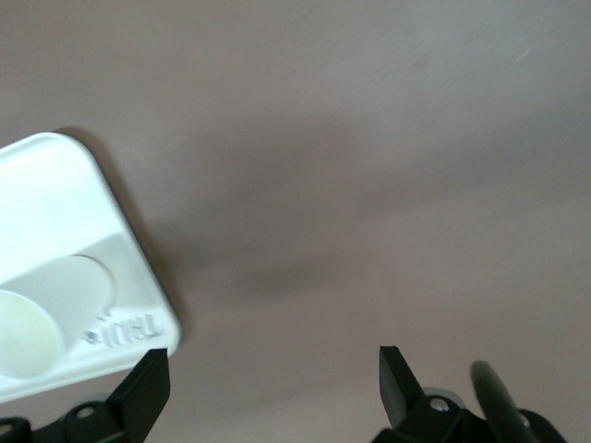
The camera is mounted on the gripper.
- Tell which is farther away: the spot at pixel (470, 47) or the spot at pixel (378, 260).
- The spot at pixel (378, 260)
- Estimate how far from the lens the spot at pixel (249, 185) is. No need to be exact.
- 288 mm
- Report the depth value at the spot at pixel (342, 256). No need to be exact.
- 300 mm
- What's the distance between the spot at pixel (430, 96) and the spot at pixel (185, 58)? No need to be exact.
- 181 mm
